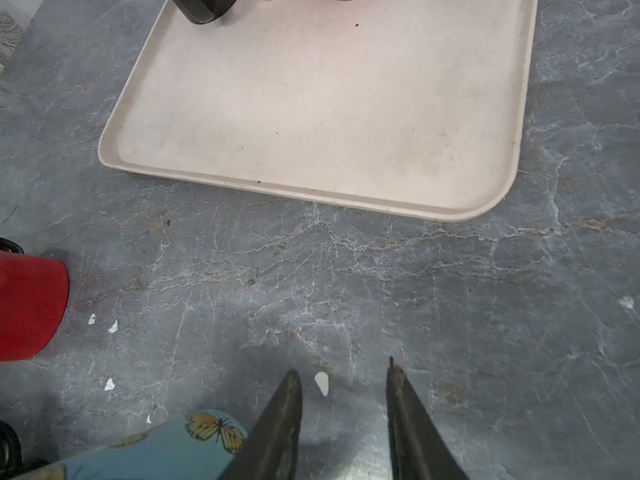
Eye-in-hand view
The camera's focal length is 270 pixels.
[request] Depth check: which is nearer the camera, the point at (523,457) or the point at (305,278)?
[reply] the point at (523,457)
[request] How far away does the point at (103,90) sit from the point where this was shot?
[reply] 0.357 metres
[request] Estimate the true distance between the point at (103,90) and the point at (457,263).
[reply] 0.448 metres
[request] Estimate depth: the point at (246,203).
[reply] 0.226 metres
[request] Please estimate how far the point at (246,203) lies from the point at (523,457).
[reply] 0.224 metres
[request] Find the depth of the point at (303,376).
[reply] 0.174 metres
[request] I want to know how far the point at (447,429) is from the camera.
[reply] 0.139 metres
